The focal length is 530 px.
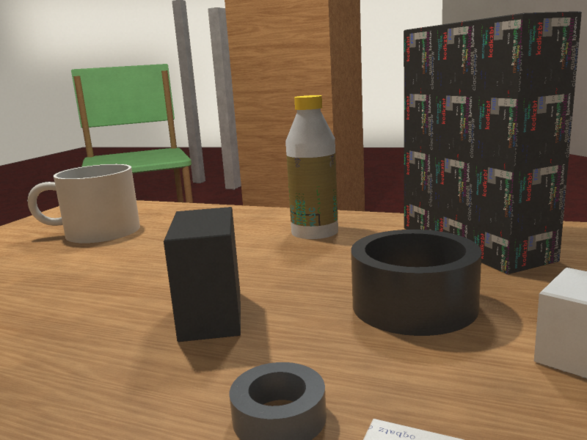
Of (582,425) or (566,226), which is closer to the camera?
(582,425)

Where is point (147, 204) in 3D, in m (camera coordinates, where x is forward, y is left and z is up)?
(0.799, 0.221, 0.024)

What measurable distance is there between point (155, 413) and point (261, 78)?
2061mm

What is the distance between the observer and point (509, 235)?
457 millimetres

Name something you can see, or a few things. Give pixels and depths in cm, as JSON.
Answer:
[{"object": "box", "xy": [491, 133], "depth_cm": 45.8}, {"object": "mug", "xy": [92, 202], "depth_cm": 61.7}]

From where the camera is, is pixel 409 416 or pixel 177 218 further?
pixel 177 218

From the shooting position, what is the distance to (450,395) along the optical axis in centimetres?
30.7

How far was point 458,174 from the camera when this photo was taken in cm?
50.6

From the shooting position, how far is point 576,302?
30.7 cm

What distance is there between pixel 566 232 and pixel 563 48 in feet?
0.711

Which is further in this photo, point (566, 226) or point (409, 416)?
point (566, 226)

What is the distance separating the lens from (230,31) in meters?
2.234

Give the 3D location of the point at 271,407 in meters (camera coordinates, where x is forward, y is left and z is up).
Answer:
(0.276, 0.011, -0.098)

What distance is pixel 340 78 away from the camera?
2244 millimetres

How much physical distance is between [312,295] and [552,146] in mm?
242

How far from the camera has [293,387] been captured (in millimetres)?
308

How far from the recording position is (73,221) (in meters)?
0.626

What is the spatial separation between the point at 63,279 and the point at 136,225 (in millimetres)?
156
